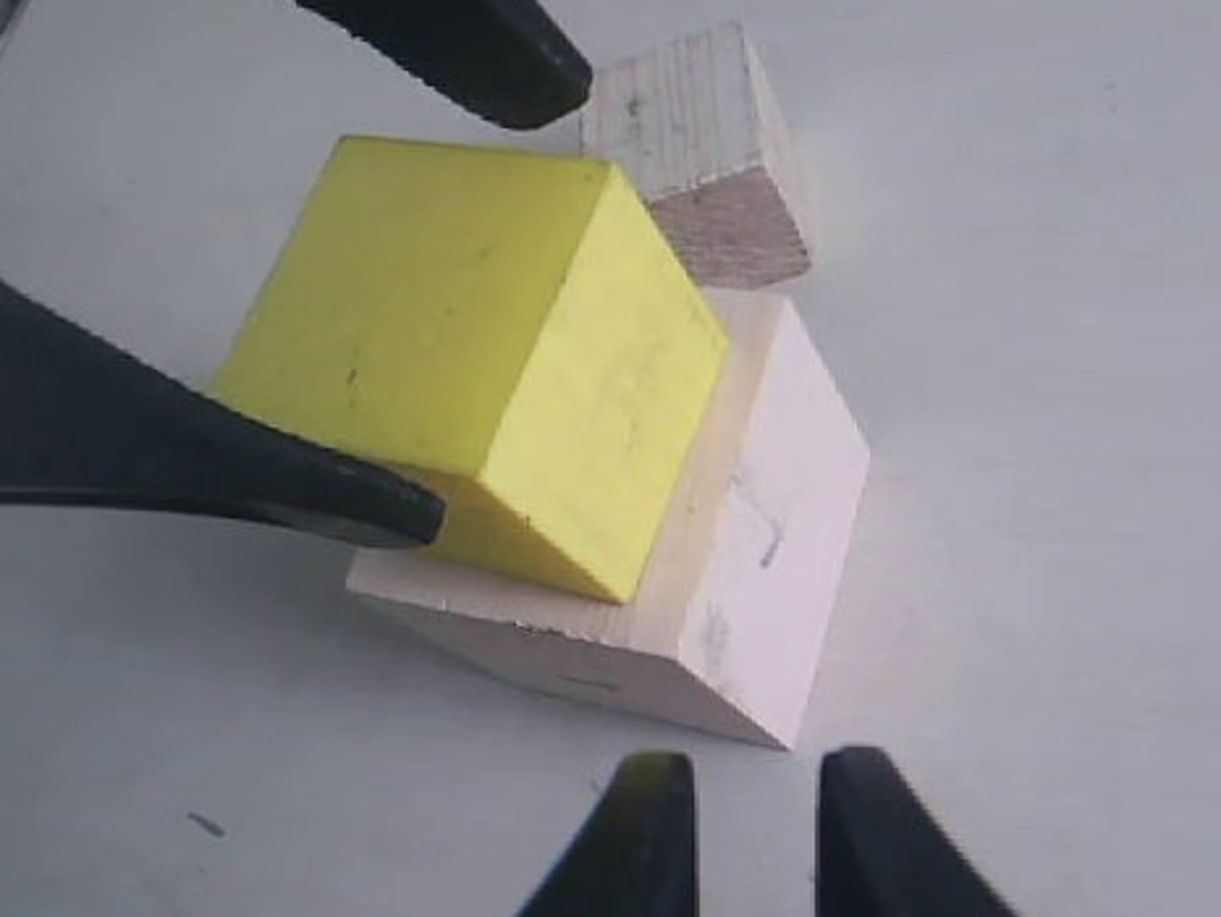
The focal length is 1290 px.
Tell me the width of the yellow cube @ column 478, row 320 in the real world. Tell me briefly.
0.082 m
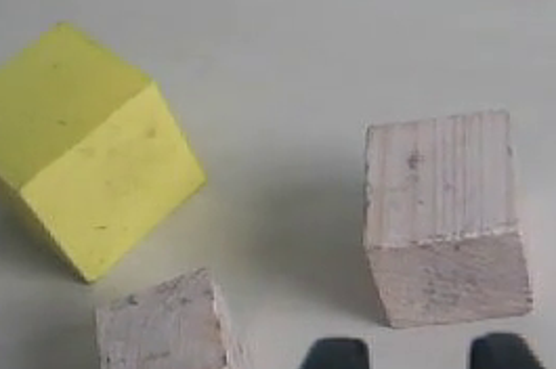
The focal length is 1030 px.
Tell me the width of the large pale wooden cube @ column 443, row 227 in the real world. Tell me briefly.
0.047 m
